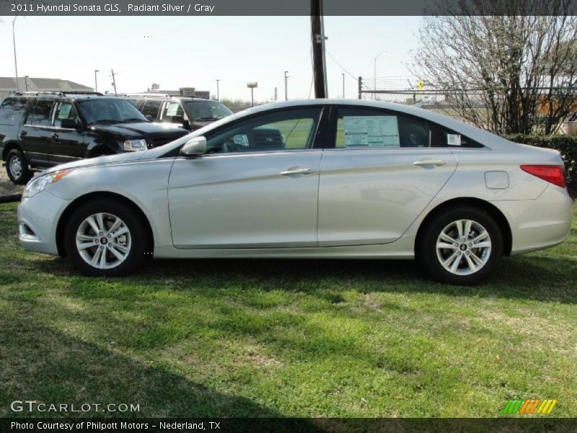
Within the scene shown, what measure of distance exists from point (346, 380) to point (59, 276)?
117 inches

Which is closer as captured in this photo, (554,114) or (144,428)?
(144,428)

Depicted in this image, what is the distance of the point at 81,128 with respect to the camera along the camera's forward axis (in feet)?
33.6

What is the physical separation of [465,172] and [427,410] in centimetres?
249

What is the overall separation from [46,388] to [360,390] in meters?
1.66

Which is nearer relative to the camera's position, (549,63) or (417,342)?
(417,342)

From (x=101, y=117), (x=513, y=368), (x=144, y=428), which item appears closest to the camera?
(x=144, y=428)

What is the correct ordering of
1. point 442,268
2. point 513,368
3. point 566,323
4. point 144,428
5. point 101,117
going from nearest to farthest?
point 144,428, point 513,368, point 566,323, point 442,268, point 101,117

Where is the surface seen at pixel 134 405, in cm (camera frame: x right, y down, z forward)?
(-77, 95, 296)

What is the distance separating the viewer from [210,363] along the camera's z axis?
3.42m

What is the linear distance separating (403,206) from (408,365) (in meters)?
1.79

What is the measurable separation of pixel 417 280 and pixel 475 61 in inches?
315

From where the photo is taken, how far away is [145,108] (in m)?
14.8

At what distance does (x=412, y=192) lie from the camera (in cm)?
491

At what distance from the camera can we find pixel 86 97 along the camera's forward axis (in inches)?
429

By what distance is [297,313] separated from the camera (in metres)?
4.26

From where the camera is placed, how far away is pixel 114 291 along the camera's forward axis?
4641 millimetres

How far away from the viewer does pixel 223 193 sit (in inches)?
194

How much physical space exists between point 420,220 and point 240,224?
4.96 ft

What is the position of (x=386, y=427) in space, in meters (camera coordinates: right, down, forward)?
(0.47, 1.01, 2.81)

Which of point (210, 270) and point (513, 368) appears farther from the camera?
point (210, 270)

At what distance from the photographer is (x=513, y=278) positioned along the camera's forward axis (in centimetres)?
530

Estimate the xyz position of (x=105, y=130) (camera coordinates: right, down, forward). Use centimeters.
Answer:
(-310, -146, 996)
